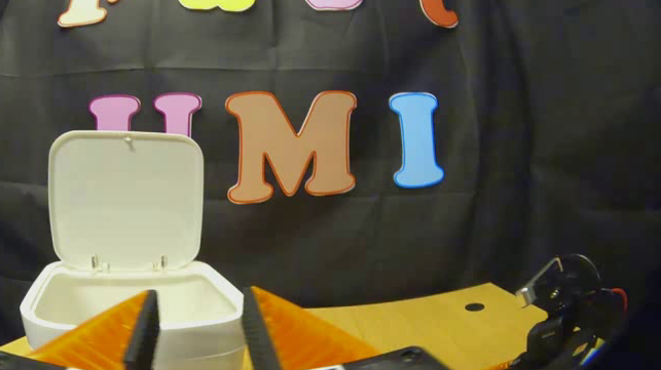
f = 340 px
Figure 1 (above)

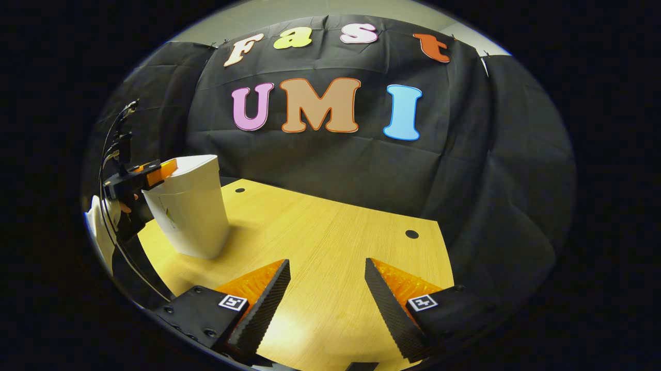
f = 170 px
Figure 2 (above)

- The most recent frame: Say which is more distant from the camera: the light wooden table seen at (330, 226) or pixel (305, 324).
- It would be the light wooden table seen at (330, 226).
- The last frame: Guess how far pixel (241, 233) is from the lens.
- 49.9 cm from the camera.
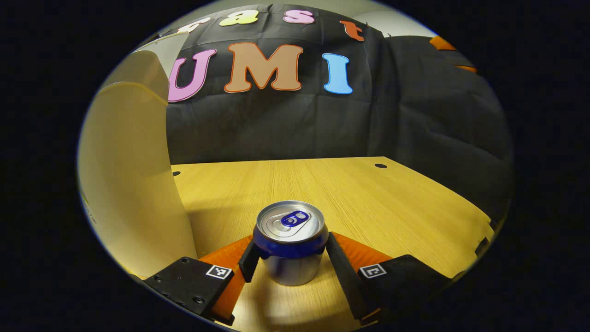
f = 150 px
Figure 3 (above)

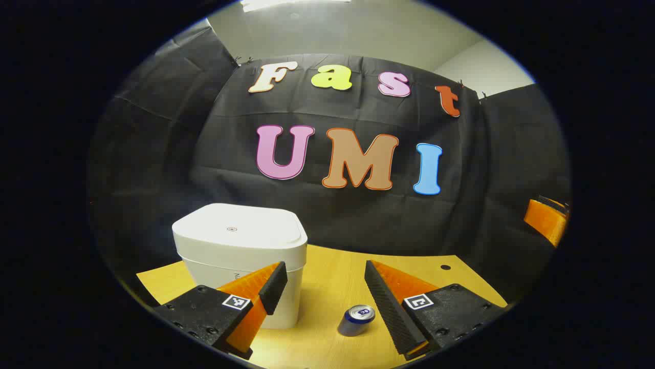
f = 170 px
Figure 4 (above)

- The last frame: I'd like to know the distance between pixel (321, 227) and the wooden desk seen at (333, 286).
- About 34.3 cm, straight-line.
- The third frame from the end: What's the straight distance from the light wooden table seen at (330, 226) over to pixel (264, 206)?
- Estimated: 30.1 cm.
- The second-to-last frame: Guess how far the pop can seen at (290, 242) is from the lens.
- Approximately 9.5 cm.
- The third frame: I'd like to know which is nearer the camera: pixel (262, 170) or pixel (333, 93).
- It looks like pixel (262, 170) is nearer.
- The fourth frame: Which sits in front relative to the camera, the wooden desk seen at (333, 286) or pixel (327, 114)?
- The wooden desk seen at (333, 286) is the nearer one.
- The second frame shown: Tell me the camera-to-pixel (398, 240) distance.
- Approximately 52.4 cm.
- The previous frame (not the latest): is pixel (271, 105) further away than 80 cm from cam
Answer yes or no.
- No.
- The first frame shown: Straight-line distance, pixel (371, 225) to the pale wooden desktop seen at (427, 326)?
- Around 33.5 cm, point to point.
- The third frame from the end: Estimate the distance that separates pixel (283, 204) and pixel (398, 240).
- Best guess: 48.7 cm.
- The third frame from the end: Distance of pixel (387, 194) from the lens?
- 77.8 cm from the camera.
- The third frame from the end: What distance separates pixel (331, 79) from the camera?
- About 55.8 cm.
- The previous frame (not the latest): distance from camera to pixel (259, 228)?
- About 10.5 cm.
